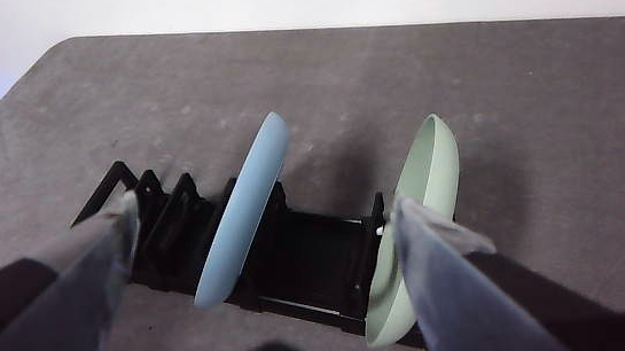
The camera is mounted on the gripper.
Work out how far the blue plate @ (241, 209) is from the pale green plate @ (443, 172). About 15.6 centimetres.
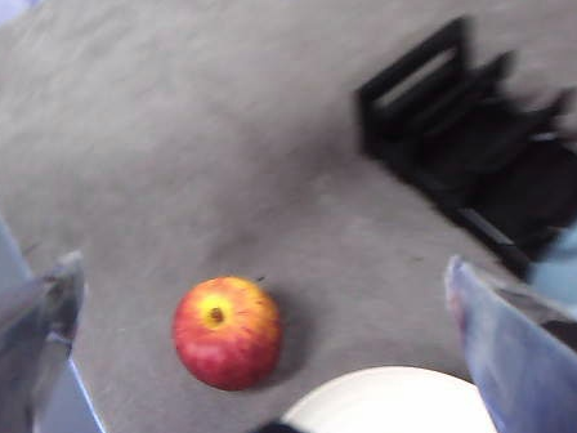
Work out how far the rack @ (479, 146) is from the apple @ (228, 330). About 24.8 centimetres.
